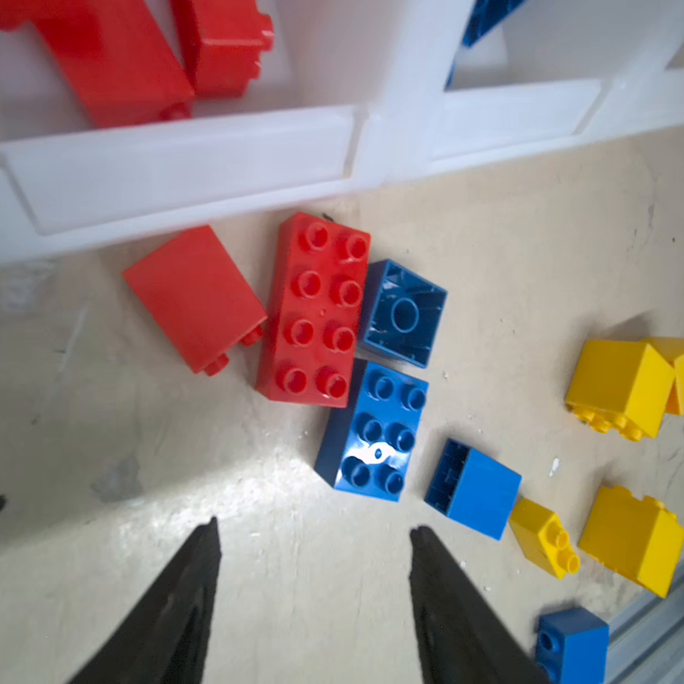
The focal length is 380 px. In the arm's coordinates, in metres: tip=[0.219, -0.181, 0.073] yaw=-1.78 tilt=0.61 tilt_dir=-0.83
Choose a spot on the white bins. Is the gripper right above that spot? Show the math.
White bins: pixel (173, 160)
Spot straight below the gripper: (252, 471)
Error right in the picture ≈ -0.033 m
Error up in the picture ≈ 0.092 m
Picture right, in the arm's axes = (cos(yaw), sin(yaw)) = (cos(-1.78), sin(-1.78)) = (-0.208, -0.978)
Picture up, in the arm's axes = (-sin(yaw), cos(yaw)) = (0.978, -0.208)
Move = error right × picture right + error up × picture up = -0.033 × (-0.208, -0.978) + 0.092 × (0.978, -0.208) = (0.097, 0.013) m
New position = tip + move = (0.219, -0.181) + (0.097, 0.013) = (0.316, -0.168) m
Length of the move = √(0.097² + 0.013²) = 0.098 m
Lined up (within 0.02 m)? 0.098 ≥ 0.02, so no
